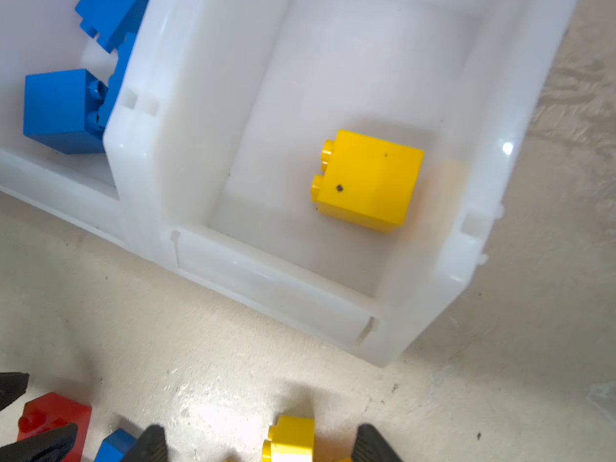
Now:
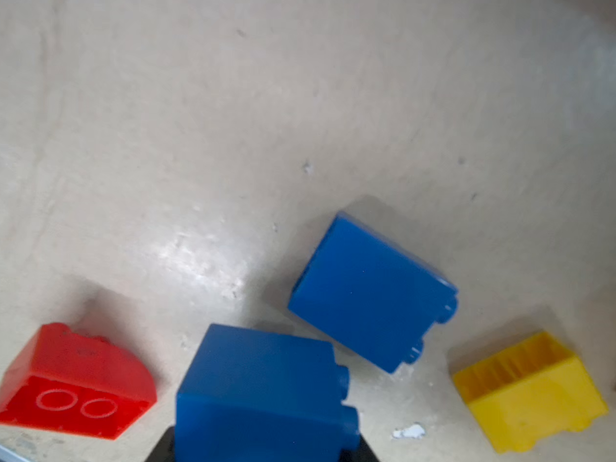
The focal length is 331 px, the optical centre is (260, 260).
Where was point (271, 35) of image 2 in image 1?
[79, 319]
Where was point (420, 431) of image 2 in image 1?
out of view
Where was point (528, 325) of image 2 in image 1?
[218, 456]
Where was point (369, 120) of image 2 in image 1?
[125, 354]
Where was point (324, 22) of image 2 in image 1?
[100, 313]
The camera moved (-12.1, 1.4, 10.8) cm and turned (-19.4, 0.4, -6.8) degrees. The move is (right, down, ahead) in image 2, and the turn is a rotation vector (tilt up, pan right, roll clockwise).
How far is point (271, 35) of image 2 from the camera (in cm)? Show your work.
In image 1: (79, 319)
Lens distortion: small, but non-square pixels can throw off triangulation
Depth by eye ≈ 10.0 cm
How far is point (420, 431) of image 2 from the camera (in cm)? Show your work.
In image 1: out of view, so can't triangulate
Depth by eye ≈ 12.3 cm
